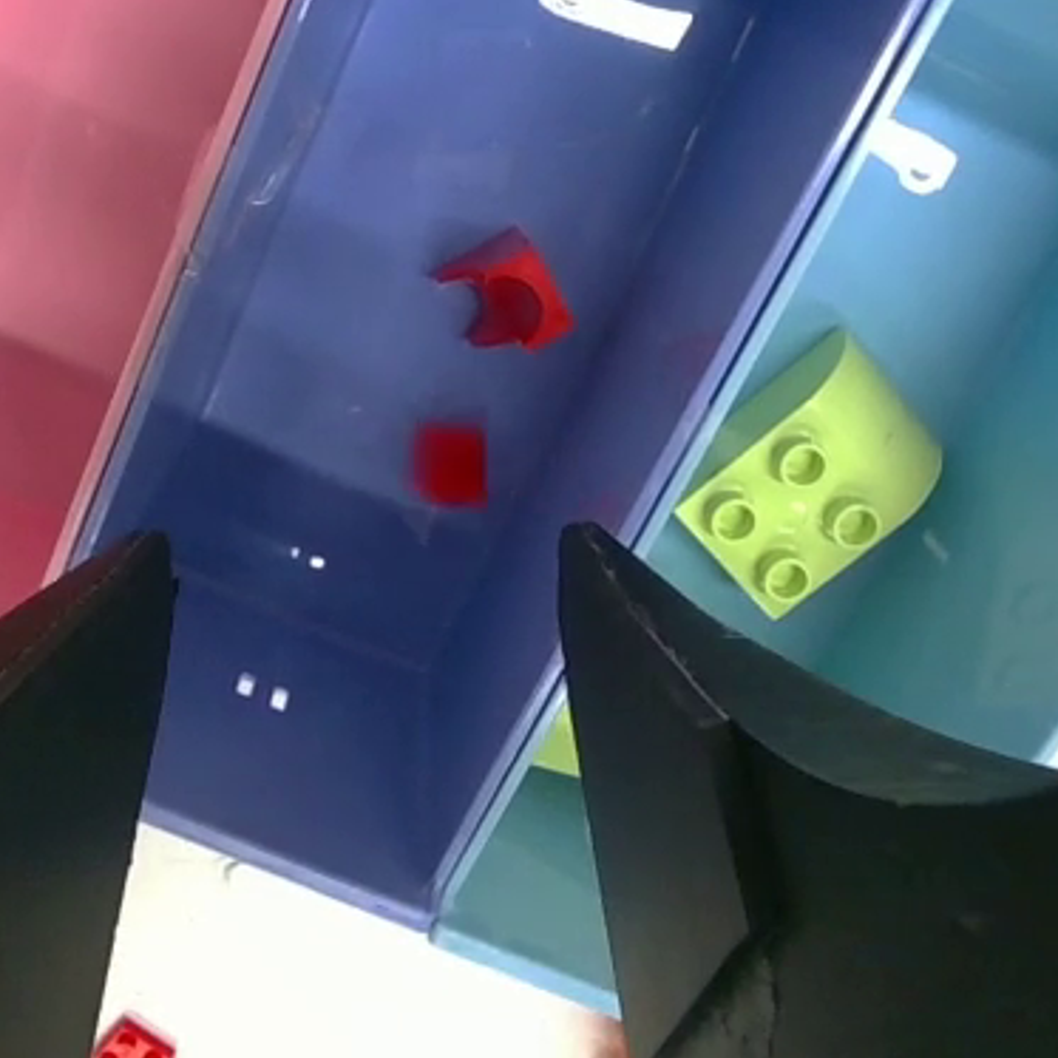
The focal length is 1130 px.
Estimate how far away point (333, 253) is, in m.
0.220
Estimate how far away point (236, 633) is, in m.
0.227
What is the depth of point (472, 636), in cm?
22.0
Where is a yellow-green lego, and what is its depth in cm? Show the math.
Position in the image: (823, 463)
Edges: (713, 554), (899, 400)
Apparent size = sqrt((899 - 713)^2 + (554 - 400)^2) = 241 px
True size ≈ 4.6 cm
Distance = focal length * true size / apparent size = 1130 * 4.6 / 241 = 21.6 cm
